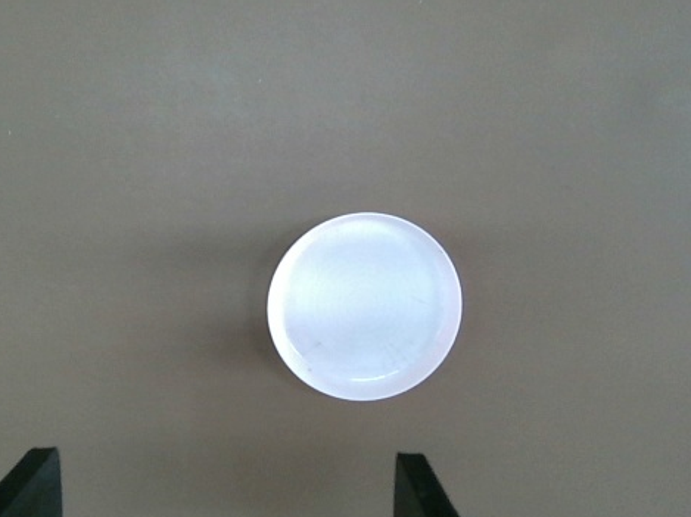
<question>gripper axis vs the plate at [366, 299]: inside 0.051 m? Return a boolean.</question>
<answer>False</answer>
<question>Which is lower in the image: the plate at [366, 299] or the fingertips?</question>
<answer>The fingertips</answer>
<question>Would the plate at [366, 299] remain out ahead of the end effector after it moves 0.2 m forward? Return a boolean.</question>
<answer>True</answer>
